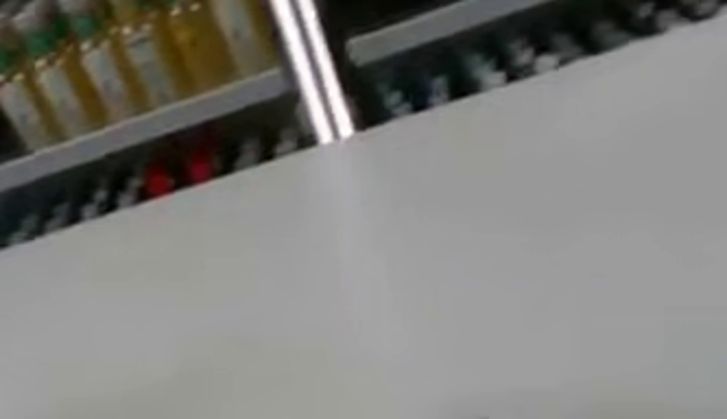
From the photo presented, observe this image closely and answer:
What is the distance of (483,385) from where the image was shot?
32.5cm

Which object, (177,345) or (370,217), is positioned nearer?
(177,345)

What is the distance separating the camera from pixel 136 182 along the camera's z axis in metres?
1.307

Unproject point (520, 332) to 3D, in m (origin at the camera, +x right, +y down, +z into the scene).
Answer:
(0.075, 0.060, 0.349)

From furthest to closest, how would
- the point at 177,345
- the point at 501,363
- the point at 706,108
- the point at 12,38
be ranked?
1. the point at 12,38
2. the point at 706,108
3. the point at 177,345
4. the point at 501,363

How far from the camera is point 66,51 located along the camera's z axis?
3.619ft

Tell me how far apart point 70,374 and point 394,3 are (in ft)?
2.683

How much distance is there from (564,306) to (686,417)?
0.087 meters

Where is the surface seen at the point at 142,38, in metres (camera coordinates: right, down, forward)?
(-0.326, -0.250, 1.080)

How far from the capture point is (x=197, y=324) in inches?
17.09

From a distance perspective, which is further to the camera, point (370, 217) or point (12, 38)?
point (12, 38)

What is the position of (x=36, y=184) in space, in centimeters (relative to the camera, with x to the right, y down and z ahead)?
(-65.1, -4.9, 141.3)

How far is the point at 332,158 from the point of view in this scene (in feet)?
1.884

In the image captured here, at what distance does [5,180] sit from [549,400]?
1060mm

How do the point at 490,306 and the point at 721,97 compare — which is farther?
the point at 721,97

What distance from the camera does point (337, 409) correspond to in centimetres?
33.8

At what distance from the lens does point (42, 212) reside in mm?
1368

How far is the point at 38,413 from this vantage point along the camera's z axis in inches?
15.92

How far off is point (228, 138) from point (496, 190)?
0.916m

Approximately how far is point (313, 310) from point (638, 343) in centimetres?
17.5

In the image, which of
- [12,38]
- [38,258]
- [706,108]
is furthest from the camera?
[12,38]

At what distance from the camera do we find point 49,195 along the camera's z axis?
1.391 meters

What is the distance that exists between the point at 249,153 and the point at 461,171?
0.810 metres
